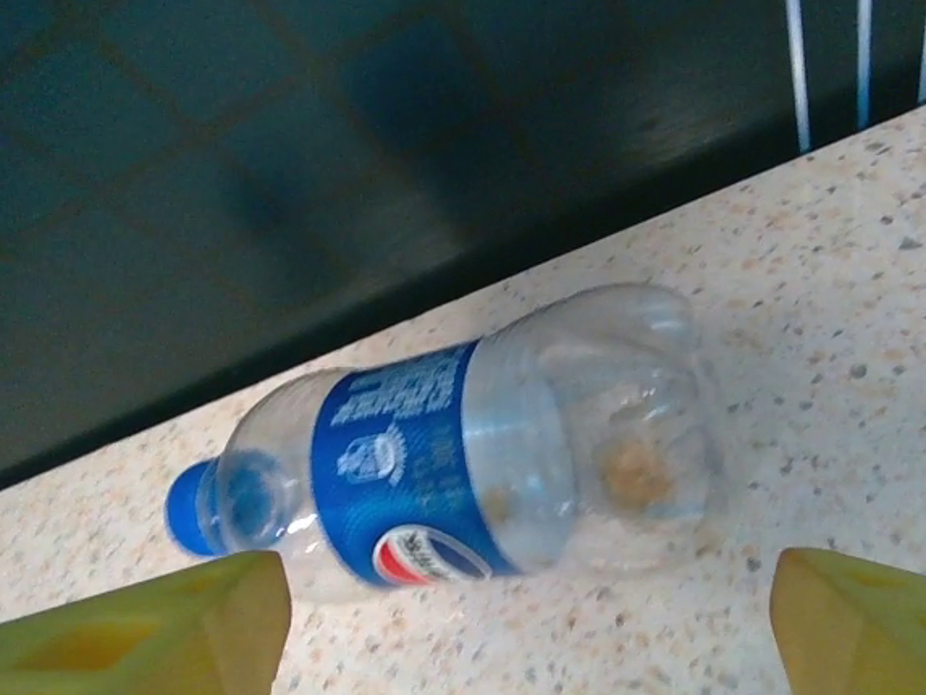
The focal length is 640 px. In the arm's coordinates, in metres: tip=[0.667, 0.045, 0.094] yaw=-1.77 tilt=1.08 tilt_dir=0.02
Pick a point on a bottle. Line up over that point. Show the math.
Bottle: pixel (555, 440)
Where the gripper would land: (649, 649)
Offset right in the image ≈ -0.001 m
Offset up in the image ≈ 0.031 m
Image right, in the arm's axes = (cos(yaw), sin(yaw)) = (cos(-1.77), sin(-1.77)) = (-0.198, -0.980)
Image up, in the arm's axes = (-sin(yaw), cos(yaw)) = (0.980, -0.198)
Move = offset right × image right + offset up × image up = -0.001 × (-0.198, -0.980) + 0.031 × (0.980, -0.198) = (0.031, -0.005) m
Goal = tip + move = (0.667, 0.045) + (0.031, -0.005) = (0.698, 0.040) m
Length of the move = √(0.031² + (-0.005)²) = 0.031 m
Lined up before the move (within 0.02 m)? 0.031 ≥ 0.02, so no
